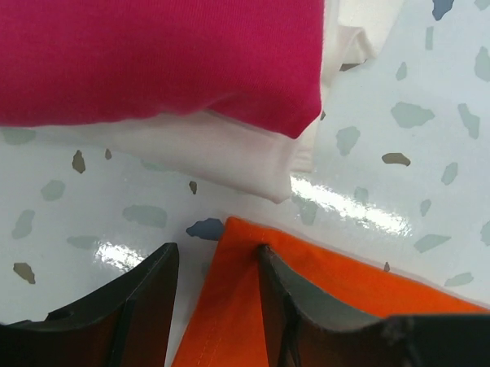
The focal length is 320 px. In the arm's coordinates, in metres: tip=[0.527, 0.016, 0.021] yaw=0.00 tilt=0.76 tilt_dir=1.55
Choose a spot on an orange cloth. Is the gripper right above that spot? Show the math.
Orange cloth: at (221, 356)
Spot straight below the gripper: (217, 248)
Error right in the image ≈ 0.002 m
Error up in the image ≈ -0.056 m
Image right, in the arm's axes = (cos(yaw), sin(yaw)) = (cos(0.00), sin(0.00)) = (1.000, 0.000)
Image up, in the arm's axes = (-sin(yaw), cos(yaw)) = (0.000, 1.000)
Move = error right * image right + error up * image up = 0.002 * (1.000, 0.000) + (-0.056) * (0.000, 1.000) = (0.002, -0.056) m
New position = tip + move = (0.527, 0.016) + (0.002, -0.056) = (0.529, -0.040) m
Distance to move = sqrt(0.002^2 + (-0.056)^2) = 0.056 m
Lined up (within 0.02 m)? 0.056 >= 0.02, so no
